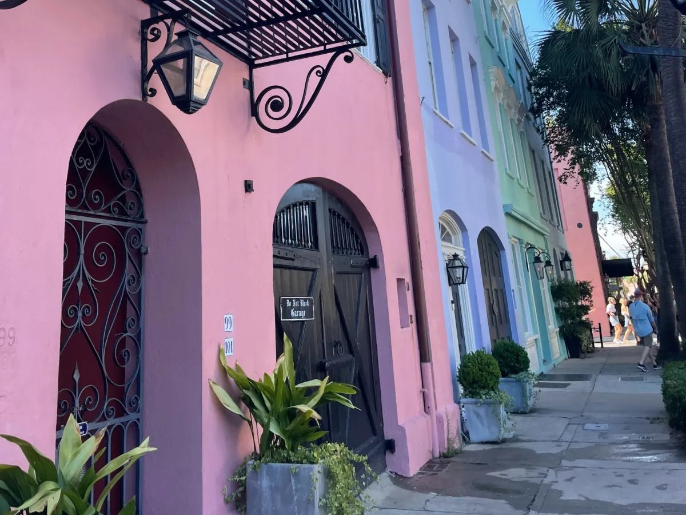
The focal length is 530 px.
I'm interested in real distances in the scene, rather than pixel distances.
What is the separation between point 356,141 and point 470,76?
5432 mm

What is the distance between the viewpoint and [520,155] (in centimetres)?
1380

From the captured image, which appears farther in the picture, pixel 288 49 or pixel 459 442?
pixel 459 442

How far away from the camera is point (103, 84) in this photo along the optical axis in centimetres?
286

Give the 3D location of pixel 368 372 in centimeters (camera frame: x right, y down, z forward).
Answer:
(27, 122, 559)

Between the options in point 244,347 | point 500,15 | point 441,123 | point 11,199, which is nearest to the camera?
point 11,199

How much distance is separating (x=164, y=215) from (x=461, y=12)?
8888 mm

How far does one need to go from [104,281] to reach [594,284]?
85.9 ft

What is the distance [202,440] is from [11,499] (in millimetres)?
1188

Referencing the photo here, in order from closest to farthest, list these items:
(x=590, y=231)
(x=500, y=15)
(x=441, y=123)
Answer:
(x=441, y=123)
(x=500, y=15)
(x=590, y=231)

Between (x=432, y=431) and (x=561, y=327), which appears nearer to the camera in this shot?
(x=432, y=431)

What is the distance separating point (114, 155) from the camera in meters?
3.34

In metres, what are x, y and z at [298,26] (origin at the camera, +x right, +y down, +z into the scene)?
(-0.33, -1.70, 3.89)

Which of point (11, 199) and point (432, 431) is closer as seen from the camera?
point (11, 199)

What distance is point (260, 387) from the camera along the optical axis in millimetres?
3342

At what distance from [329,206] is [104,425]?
3.07 meters

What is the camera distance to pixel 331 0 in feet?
12.4

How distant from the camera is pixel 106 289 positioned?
3.23m

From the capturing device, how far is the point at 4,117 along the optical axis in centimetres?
234

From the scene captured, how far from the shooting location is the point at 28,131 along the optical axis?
244 cm

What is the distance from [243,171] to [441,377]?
12.9ft

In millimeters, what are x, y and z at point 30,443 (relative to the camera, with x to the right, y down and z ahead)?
(-1275, 757, 2158)

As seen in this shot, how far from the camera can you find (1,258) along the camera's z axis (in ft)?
7.39
